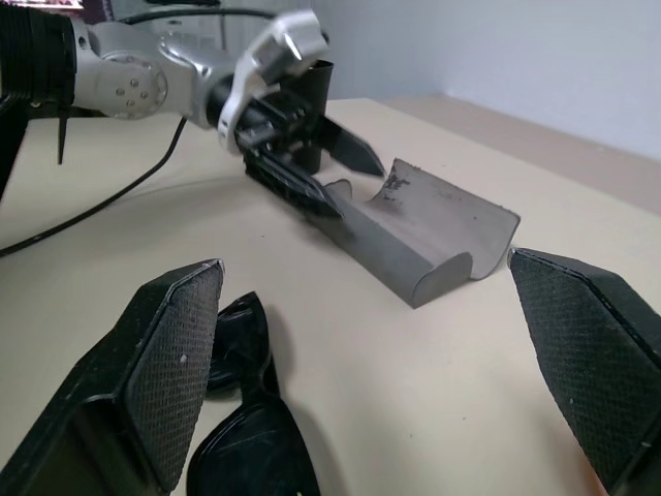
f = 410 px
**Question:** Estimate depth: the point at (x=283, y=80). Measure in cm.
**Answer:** 30.8 cm

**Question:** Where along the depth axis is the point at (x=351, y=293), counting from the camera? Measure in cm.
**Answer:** 29.0 cm

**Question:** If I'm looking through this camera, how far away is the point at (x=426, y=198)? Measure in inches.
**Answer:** 14.4 in

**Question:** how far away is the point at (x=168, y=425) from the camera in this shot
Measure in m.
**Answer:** 0.068 m

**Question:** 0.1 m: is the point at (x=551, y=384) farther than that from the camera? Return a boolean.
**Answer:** False

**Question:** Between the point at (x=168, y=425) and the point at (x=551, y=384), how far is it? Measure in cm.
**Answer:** 7.4 cm

